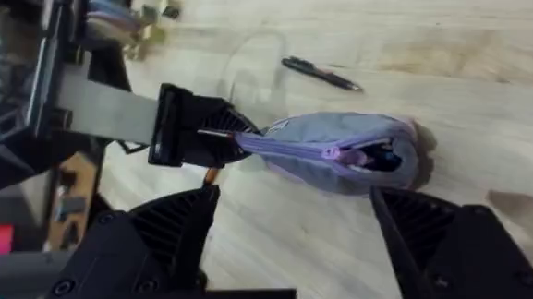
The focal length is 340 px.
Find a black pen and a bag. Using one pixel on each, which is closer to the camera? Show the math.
Black pen: pixel (293, 63), depth ≈ 46.5 cm
Bag: pixel (346, 151), depth ≈ 28.9 cm
Depths: 28.9 < 46.5
Closer to the camera: bag
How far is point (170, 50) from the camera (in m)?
0.761
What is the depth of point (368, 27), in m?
0.395
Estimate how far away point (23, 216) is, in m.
2.636
